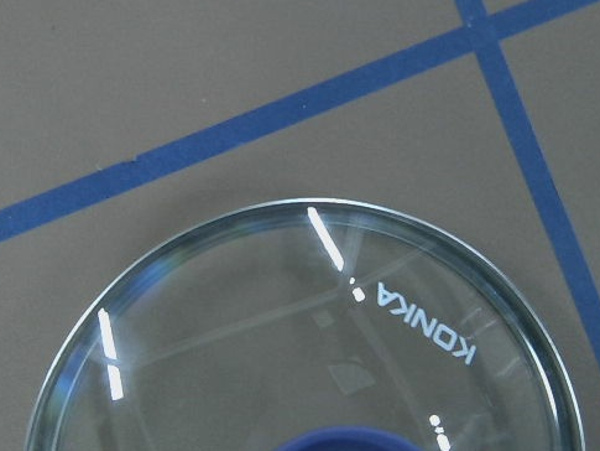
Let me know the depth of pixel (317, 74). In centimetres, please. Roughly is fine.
21 centimetres or so.
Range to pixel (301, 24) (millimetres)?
About 206 millimetres from the camera.
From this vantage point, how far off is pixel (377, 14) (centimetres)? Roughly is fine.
21 centimetres, roughly.
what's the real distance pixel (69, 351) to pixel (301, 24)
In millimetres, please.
Best guess: 141 millimetres.
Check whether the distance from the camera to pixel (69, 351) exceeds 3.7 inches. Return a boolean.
true
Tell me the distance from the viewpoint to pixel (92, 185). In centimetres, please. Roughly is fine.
20 centimetres, roughly.
